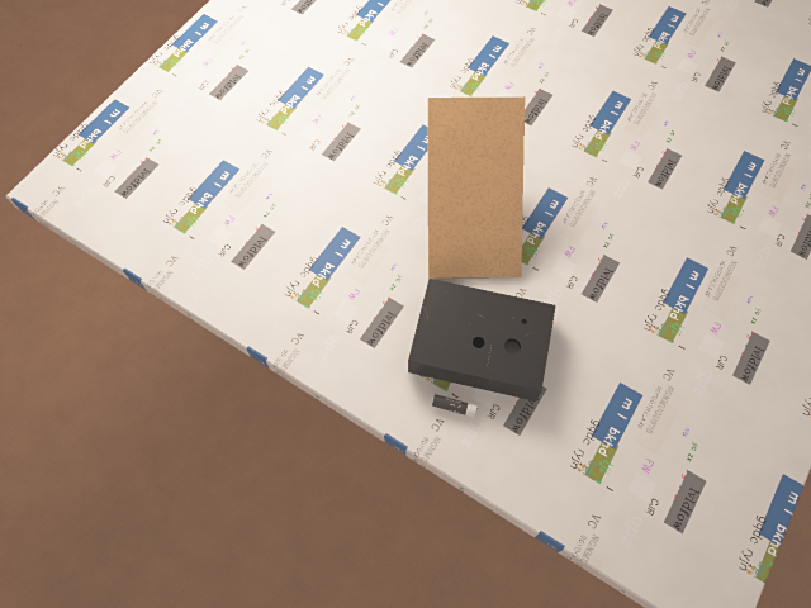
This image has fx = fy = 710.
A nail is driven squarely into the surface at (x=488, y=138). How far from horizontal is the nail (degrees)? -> 54°
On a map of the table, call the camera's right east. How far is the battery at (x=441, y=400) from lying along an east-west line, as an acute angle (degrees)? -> 16°
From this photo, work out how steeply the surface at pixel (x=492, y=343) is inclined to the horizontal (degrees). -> 0°
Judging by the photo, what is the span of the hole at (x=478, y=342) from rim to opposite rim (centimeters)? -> 1.4 cm
